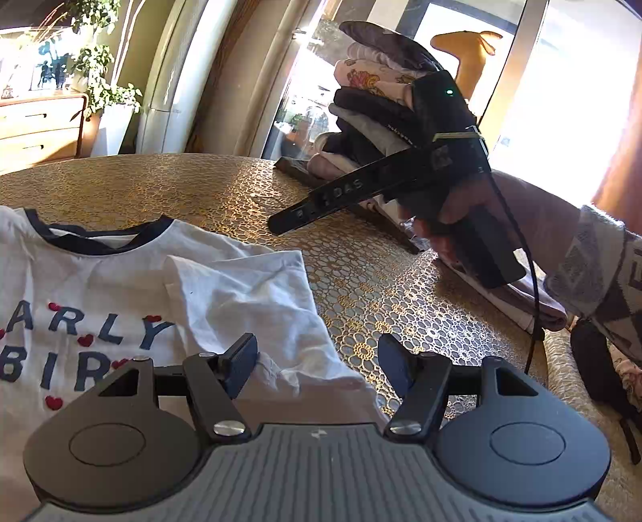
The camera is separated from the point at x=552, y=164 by 134 centimeters.
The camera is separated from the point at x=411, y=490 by 4 centimeters.
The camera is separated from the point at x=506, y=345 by 37 centimeters.
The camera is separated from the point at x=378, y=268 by 41 centimeters.
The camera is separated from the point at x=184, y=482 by 4 centimeters.
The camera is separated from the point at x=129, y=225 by 28 centimeters.
